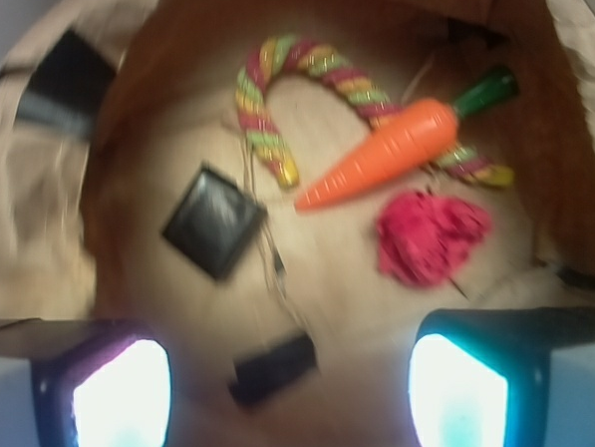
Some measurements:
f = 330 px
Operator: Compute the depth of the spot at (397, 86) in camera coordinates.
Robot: ~20.0 centimetres
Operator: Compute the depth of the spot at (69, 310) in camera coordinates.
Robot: ~9.3 centimetres
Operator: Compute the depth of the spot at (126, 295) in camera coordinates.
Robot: ~18.8 centimetres
